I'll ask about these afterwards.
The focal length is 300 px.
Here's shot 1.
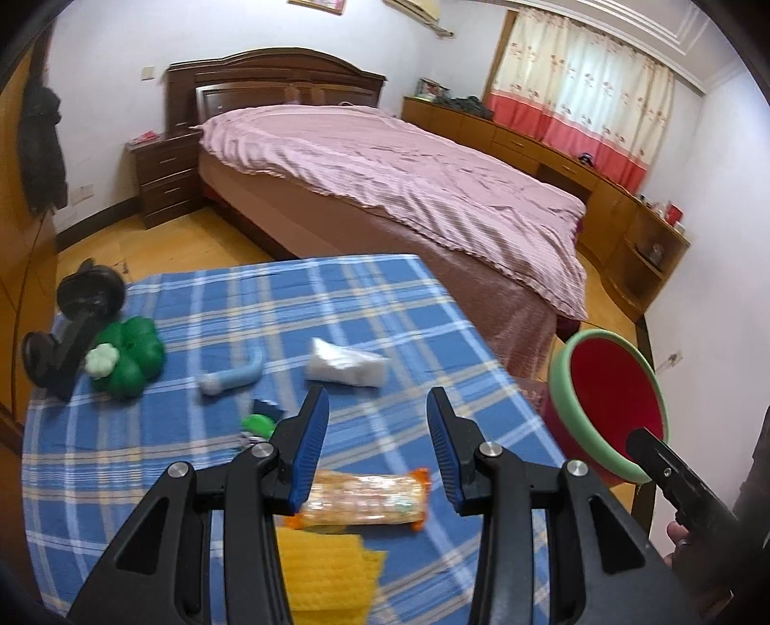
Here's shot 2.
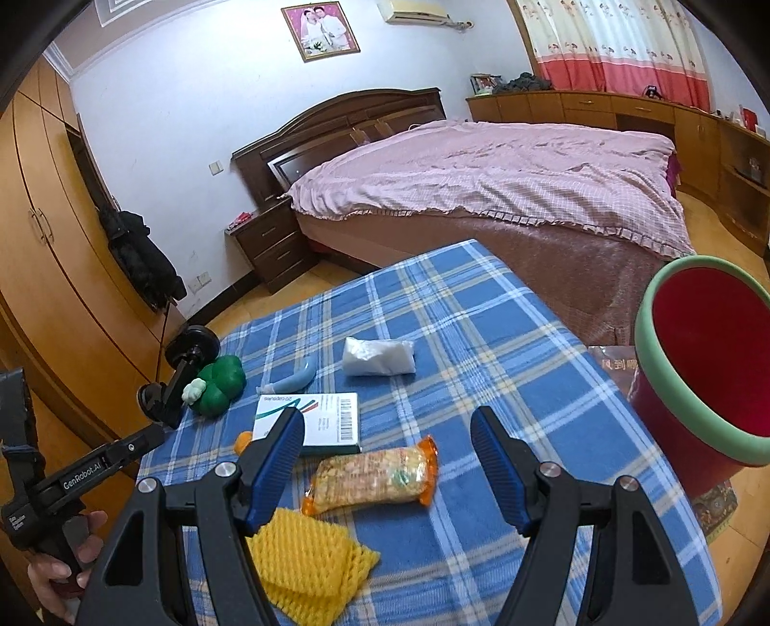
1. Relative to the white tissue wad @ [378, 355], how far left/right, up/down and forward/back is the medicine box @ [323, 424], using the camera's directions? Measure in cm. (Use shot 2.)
Left: 4.3 cm; down: 5.3 cm; back: 4.1 cm.
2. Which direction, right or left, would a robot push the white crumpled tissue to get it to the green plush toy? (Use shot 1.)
Left.
